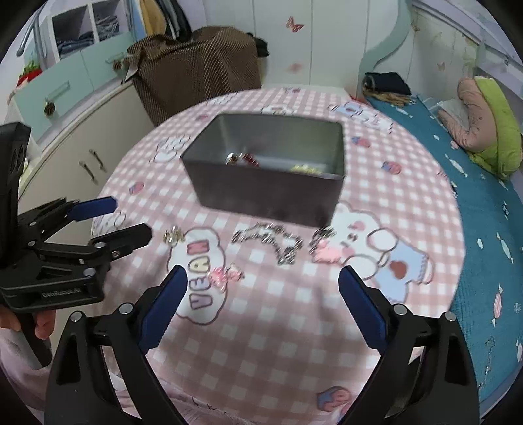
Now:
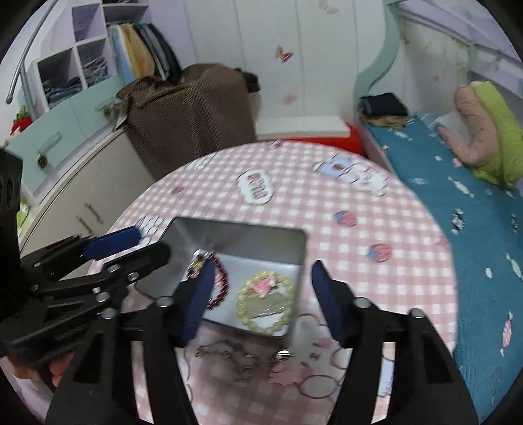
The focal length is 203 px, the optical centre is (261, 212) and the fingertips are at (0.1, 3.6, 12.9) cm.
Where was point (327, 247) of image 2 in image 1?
[349, 157]
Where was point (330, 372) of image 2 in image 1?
[369, 253]
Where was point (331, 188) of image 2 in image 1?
[346, 122]
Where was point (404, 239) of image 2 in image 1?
[410, 164]
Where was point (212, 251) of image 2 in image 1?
[246, 153]
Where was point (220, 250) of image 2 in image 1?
[255, 151]
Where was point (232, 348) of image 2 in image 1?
[272, 230]
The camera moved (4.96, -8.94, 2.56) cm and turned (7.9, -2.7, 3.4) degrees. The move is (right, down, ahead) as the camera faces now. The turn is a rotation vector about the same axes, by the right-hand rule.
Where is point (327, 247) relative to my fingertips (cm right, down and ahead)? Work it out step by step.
Match in image 1: (349, 157)
Lens distortion: too large to triangulate
Depth ≈ 23.1 cm
Right of the camera ≈ 7.9 cm
Down from the camera ≈ 4.2 cm
From the fingertips = (right, down, depth) − fingertips = (7.9, 4.2, 23.1) − (0.1, 3.6, 12.9) = (7.8, 0.6, 10.2) cm
Would closing now pinch that exact spot? no
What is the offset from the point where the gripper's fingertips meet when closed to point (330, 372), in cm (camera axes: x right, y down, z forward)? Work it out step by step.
Match in image 1: (369, 253)
Lens distortion: too large to triangulate
Depth ≈ 13.1 cm
Right of the camera ≈ 6.2 cm
Down from the camera ≈ 14.4 cm
From the fingertips = (right, down, depth) − fingertips = (6.2, 14.4, 13.1) − (0.1, 3.6, 12.9) = (6.1, 10.8, 0.2) cm
Would closing now pinch that exact spot? no
